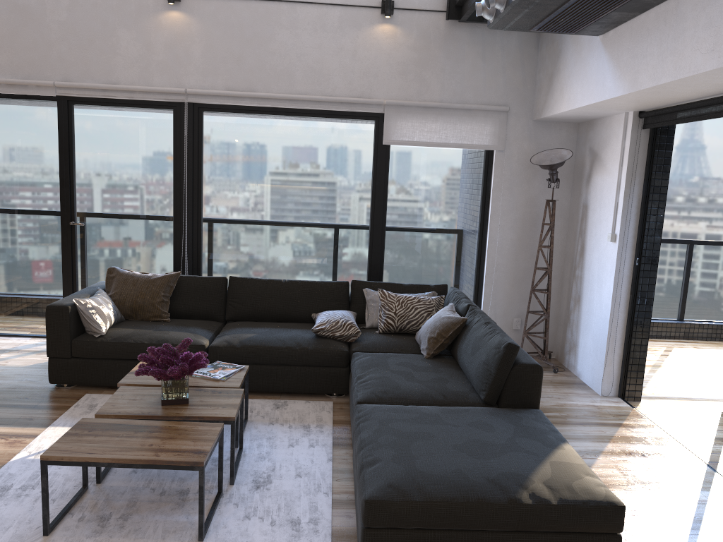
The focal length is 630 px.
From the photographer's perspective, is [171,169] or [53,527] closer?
[53,527]

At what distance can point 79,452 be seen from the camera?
8.32 ft

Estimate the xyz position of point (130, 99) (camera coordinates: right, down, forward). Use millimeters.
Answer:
(-1902, -1488, 5150)

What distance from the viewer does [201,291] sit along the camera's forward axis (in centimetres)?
488

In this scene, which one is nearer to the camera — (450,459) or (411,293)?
(450,459)

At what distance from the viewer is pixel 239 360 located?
13.9 feet

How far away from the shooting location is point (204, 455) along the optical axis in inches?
101

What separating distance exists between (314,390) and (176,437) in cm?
164

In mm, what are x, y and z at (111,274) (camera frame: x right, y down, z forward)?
(-1912, -44, 4784)

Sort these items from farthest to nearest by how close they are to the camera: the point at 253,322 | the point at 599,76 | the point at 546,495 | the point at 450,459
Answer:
the point at 253,322, the point at 599,76, the point at 450,459, the point at 546,495

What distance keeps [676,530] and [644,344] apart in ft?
6.48

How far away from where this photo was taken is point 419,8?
5.08m

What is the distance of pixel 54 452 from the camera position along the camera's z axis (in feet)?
8.28

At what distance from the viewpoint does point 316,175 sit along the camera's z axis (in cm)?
535

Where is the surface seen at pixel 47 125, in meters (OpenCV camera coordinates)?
(-2.59, -1.28, 5.17)

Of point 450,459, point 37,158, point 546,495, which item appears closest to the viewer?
point 546,495

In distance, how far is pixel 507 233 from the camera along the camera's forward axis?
541 centimetres

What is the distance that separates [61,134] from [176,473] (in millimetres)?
3369

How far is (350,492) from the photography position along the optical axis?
9.95 feet

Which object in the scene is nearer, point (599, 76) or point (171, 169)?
point (599, 76)

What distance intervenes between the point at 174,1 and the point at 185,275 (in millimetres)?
2143

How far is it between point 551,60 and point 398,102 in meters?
1.23

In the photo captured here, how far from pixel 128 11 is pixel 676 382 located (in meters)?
5.38
